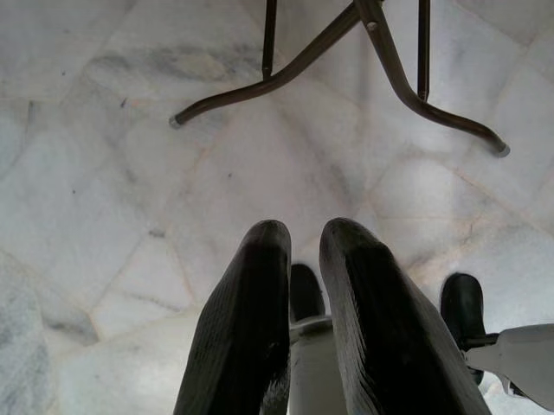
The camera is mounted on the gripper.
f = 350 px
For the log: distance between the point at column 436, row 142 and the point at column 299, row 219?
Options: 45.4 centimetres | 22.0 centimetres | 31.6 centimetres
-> 31.6 centimetres
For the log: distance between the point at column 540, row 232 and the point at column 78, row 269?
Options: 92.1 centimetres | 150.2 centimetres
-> 92.1 centimetres
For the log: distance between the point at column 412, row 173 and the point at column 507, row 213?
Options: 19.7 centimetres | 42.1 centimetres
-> 19.7 centimetres
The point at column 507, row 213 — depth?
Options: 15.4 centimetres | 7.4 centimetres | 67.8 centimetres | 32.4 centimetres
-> 67.8 centimetres
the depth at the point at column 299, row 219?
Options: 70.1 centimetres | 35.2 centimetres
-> 70.1 centimetres
